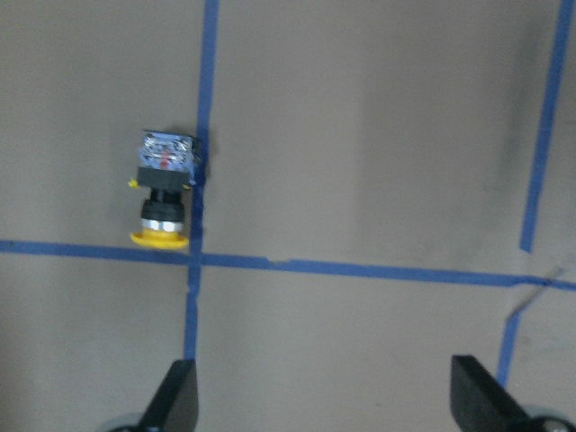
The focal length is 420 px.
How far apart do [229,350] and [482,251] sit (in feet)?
0.669

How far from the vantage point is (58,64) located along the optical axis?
0.294m

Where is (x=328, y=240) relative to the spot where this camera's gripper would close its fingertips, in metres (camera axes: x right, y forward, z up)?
(0.017, 0.148, 0.041)

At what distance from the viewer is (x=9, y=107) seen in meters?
0.299

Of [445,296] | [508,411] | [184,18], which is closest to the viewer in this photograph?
[508,411]

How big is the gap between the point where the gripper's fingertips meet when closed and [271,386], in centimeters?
18.3

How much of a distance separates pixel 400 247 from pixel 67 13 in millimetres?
288

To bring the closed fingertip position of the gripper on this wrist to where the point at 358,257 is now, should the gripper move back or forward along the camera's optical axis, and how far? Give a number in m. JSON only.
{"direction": "forward", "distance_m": 0.149}

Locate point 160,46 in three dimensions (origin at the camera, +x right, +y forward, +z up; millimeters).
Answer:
(-89, 291, 119)

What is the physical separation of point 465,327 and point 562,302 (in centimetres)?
7.4

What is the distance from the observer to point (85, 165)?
0.304 meters

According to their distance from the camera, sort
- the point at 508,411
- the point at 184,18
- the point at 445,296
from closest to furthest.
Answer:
the point at 508,411 < the point at 184,18 < the point at 445,296

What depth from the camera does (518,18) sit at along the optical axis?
0.283 m

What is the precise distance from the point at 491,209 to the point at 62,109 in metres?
0.317

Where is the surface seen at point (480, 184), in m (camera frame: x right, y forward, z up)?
(0.137, 0.300, 0.023)

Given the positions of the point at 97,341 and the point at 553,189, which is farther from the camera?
the point at 97,341

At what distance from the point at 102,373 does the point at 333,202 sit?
22.3 centimetres

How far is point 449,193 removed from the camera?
301 mm

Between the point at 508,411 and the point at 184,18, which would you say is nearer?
the point at 508,411

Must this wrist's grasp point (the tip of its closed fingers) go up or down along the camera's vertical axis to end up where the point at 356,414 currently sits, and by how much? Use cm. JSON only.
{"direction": "down", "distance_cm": 9.7}

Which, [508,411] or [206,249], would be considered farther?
[206,249]

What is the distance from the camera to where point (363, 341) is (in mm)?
319

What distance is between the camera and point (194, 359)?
0.323 m

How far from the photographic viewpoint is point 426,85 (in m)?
0.291

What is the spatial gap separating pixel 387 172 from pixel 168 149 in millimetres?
152

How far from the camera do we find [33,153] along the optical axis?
303 mm

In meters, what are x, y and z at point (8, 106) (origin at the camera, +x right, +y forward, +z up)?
(-0.202, 0.299, 0.080)
